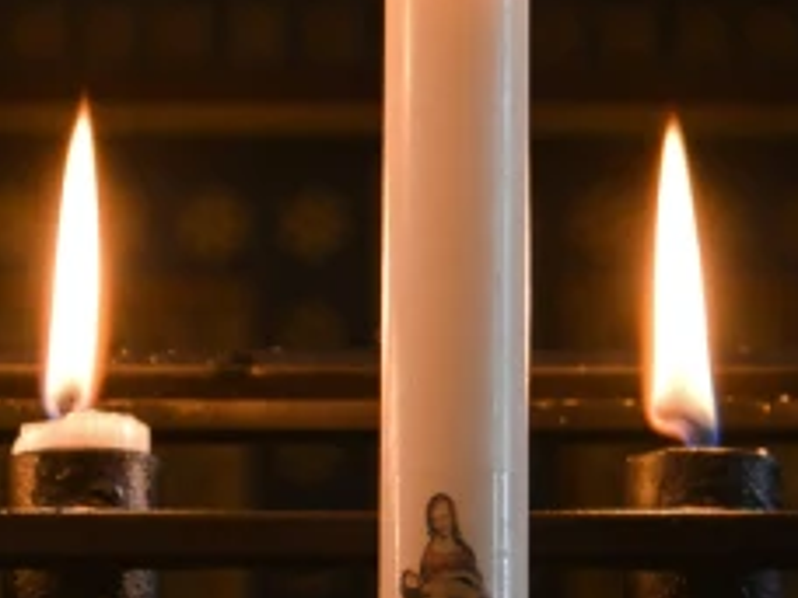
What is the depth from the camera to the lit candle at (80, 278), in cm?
207.8
